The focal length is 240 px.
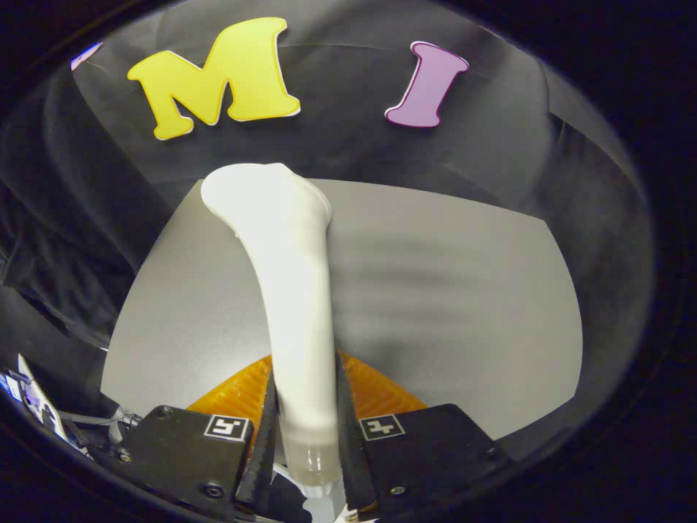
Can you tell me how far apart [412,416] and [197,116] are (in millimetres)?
584

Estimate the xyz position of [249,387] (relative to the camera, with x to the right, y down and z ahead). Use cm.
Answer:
(-4.6, 7.1, 9.4)

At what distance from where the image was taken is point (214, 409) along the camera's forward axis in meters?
0.068

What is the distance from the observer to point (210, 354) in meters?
0.140

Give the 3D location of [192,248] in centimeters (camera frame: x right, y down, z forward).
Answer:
(-15.0, -1.7, 19.4)

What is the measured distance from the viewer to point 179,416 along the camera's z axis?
50mm

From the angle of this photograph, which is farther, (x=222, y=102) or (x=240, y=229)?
(x=222, y=102)

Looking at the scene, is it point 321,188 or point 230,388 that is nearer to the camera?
point 230,388

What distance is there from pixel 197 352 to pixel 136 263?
0.134 meters

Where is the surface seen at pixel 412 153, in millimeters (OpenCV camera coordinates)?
(182, -327, 560)

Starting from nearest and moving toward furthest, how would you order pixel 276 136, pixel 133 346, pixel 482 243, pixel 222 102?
1. pixel 133 346
2. pixel 482 243
3. pixel 222 102
4. pixel 276 136

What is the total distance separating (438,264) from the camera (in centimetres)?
21.2

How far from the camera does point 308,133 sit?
46.1 centimetres

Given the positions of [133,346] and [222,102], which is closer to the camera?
[133,346]

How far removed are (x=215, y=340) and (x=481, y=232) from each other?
0.962 ft

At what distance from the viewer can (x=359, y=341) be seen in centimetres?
16.2

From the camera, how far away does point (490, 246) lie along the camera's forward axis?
0.771 ft

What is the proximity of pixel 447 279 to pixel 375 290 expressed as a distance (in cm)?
7.0

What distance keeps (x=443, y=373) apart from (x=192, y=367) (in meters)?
0.189

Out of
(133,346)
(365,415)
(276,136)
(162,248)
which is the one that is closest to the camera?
(365,415)

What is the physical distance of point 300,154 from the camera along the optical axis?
0.510 m

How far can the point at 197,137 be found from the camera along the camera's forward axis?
374mm

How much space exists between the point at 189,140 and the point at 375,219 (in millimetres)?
469
